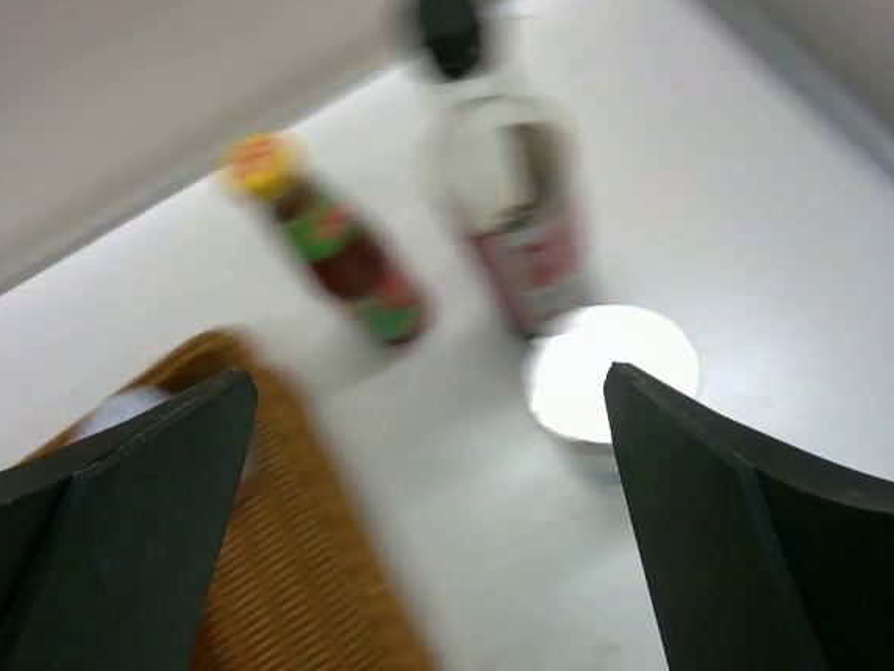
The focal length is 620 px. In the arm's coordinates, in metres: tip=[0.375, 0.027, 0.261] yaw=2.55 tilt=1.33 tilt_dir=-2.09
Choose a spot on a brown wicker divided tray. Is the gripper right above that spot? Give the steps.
Brown wicker divided tray: pixel (300, 593)
Going straight down, the gripper lands at: (560, 503)
Gap right in the picture ~ -0.156 m
Gap up in the picture ~ -0.046 m
Picture right, in the arm's axes = (cos(yaw), sin(yaw)) = (cos(2.55), sin(2.55)) = (-0.830, 0.558)
Picture up, in the arm's axes = (-sin(yaw), cos(yaw)) = (-0.558, -0.830)
Move = gap right * picture right + gap up * picture up = -0.156 * (-0.830, 0.558) + (-0.046) * (-0.558, -0.830) = (0.155, -0.049) m
New position = tip + move = (0.375, 0.027) + (0.155, -0.049) = (0.530, -0.022) m
Distance to move = sqrt(0.155**2 + (-0.049)**2) = 0.163 m
Lined up (within 0.02 m)? 0.163 >= 0.02, so no
